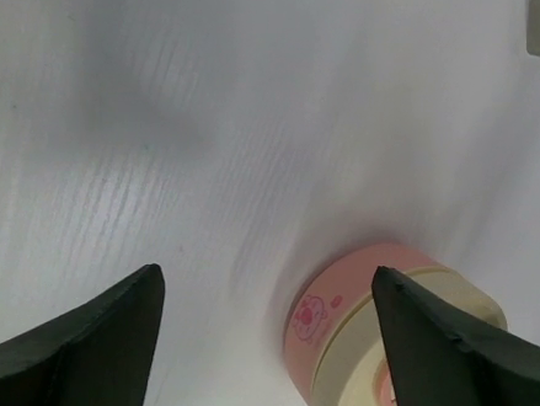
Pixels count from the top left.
Given the point at 223,234 and the point at 21,128, return the one closer to the camera. Answer in a sentence. The point at 21,128 is closer to the camera.
The point at 25,204 — depth? Tell me briefly. Close to 19.4 cm.
Tell me the distance from the viewpoint to the point at 242,239. Tell me briefly. Around 24.5 cm.
